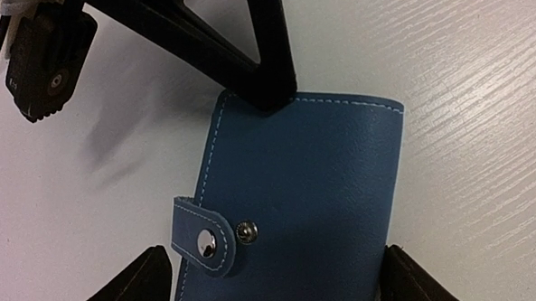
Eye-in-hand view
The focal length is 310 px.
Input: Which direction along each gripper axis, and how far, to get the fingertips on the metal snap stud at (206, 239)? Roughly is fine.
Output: left: 2 cm, up: 0 cm, forward: 1 cm
